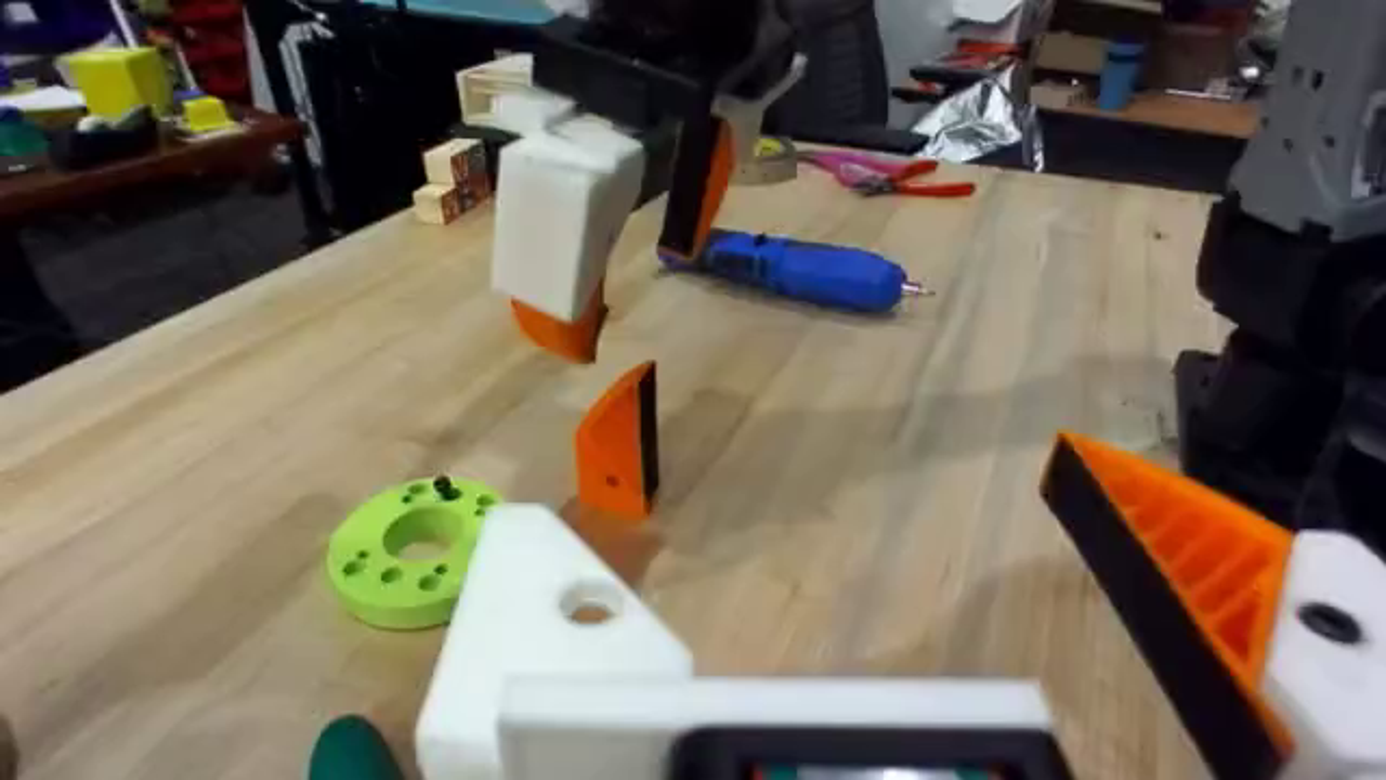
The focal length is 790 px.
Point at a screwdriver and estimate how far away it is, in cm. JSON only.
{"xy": [839, 278], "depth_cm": 58.8}
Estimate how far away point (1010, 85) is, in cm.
152.8
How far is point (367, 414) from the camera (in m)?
0.498
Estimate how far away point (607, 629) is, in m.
0.129
